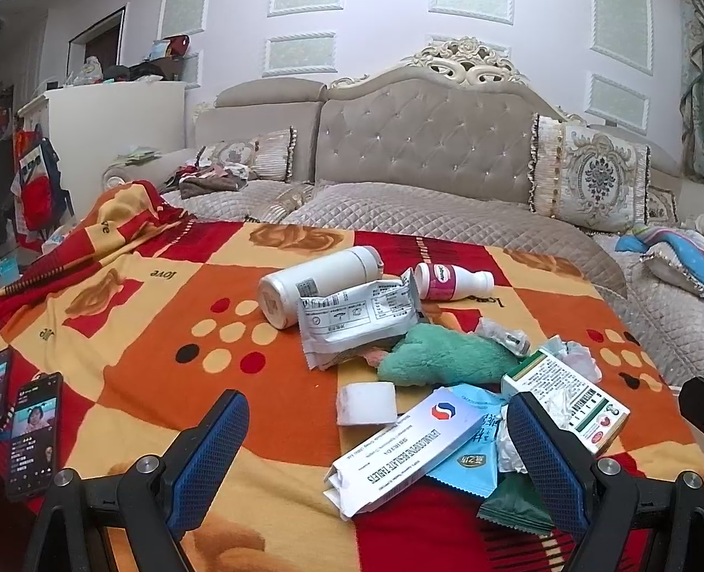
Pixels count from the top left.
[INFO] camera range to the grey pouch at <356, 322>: 0.314m
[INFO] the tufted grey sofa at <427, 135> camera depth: 1.523m
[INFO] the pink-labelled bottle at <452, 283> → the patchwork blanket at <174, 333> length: 0.361m
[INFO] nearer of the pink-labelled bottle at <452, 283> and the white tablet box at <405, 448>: The white tablet box
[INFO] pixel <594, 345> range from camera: 0.365m
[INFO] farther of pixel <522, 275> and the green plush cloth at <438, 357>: Pixel <522, 275>
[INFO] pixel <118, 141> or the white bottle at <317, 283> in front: The white bottle at <317, 283>
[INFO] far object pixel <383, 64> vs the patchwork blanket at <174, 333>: Pixel <383, 64>
